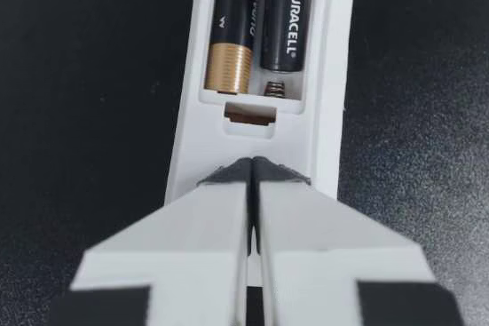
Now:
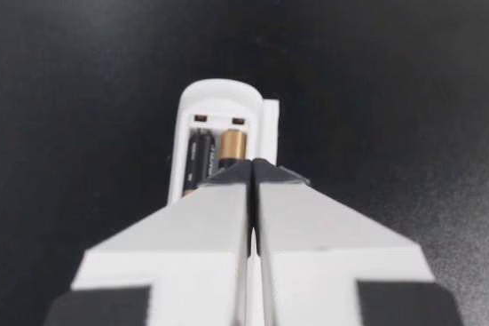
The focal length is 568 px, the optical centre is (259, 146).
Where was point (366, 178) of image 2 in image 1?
[488, 38]
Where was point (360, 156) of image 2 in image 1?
[481, 3]
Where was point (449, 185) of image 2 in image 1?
out of view
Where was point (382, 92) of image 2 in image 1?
out of view
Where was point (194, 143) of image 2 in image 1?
out of view
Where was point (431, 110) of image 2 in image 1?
out of view
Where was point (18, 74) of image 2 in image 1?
out of view
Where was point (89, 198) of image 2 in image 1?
[65, 47]
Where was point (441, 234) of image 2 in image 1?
out of view
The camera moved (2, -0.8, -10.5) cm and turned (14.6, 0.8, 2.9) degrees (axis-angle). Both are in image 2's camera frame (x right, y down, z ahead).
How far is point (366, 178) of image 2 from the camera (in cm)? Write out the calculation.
Same point in image 1: (488, 38)
Lens distortion: small
With the camera's turn undone = (488, 38) rotated by (-14.6, -0.8, -2.9) degrees = (473, 173)
Parallax in x = 473 - 366 = 107 px
Pixels from centre = 473 - 259 = 214 px
Depth = (focal length * move right - pixels from centre * move ahead) / parallax = (568 * 2 - 214 * (-10.5)) / 107 = (1136 - (-2247)) / 107 = 3383 / 107 = 31.6 cm
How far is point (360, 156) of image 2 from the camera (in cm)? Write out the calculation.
Same point in image 1: (481, 3)
Lens distortion: small
With the camera's turn undone = (481, 3) rotated by (-14.6, -0.8, -2.9) degrees = (461, 141)
Parallax in x = 461 - 360 = 101 px
Pixels from centre = 461 - 259 = 202 px
Depth = (focal length * move right - pixels from centre * move ahead) / parallax = (568 * 2 - 202 * (-10.5)) / 101 = (1136 - (-2121)) / 101 = 3257 / 101 = 32.2 cm
